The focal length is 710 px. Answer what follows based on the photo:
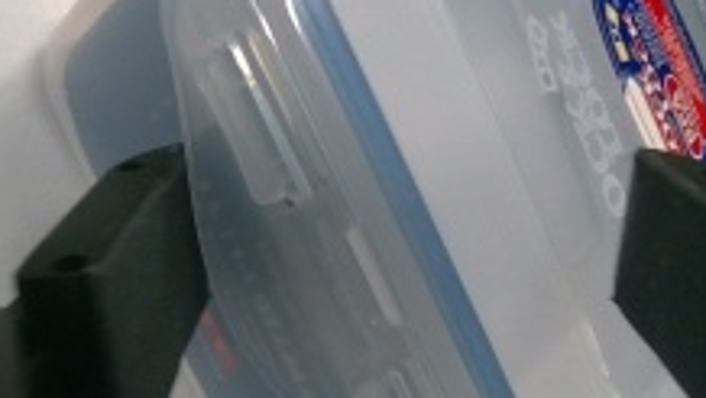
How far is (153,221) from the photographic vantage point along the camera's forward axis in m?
0.08

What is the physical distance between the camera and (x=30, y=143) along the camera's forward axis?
0.12m

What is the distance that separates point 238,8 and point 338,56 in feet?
0.04

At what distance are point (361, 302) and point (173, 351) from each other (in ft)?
0.08

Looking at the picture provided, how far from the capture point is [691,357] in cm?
8.8

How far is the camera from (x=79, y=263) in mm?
70

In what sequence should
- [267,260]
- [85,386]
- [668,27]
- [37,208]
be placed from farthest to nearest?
[668,27], [37,208], [267,260], [85,386]

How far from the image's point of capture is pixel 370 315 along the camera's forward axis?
0.08 metres

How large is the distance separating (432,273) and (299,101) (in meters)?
0.02

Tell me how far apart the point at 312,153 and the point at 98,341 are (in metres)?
0.03

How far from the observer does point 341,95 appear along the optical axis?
0.08 m

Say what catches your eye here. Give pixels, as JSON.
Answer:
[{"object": "container", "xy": [458, 72]}]

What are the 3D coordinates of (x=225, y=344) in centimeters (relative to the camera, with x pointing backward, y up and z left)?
(-11.3, -2.4, 2.1)

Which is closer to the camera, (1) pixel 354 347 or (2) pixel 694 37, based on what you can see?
(1) pixel 354 347

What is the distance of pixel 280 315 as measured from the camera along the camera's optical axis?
9.5 cm

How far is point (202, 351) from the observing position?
124mm

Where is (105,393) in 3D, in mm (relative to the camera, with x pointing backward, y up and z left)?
(-70, -19, 25)

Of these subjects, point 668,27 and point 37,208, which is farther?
point 668,27
